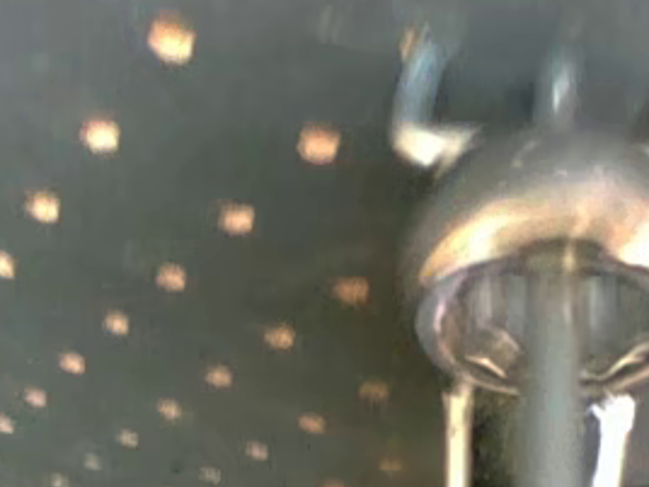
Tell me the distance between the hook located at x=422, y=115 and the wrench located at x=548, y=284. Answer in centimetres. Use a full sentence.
Measured in 3D, the distance from the hook located at x=422, y=115 to the wrench located at x=548, y=284 is 2.1 centimetres.
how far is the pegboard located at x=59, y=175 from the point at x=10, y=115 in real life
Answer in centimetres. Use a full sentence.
Measured point to point, the point at x=10, y=115 and the pegboard located at x=59, y=175 are 0.9 centimetres apart.
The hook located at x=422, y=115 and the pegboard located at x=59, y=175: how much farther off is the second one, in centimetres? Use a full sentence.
Along the optical axis, the pegboard located at x=59, y=175 is offset behind the hook located at x=422, y=115 by 2.7 centimetres.
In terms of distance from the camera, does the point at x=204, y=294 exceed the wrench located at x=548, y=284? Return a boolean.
True
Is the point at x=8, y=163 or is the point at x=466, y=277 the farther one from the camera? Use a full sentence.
Between the point at x=8, y=163 and the point at x=466, y=277, the object deeper in the scene is the point at x=8, y=163.
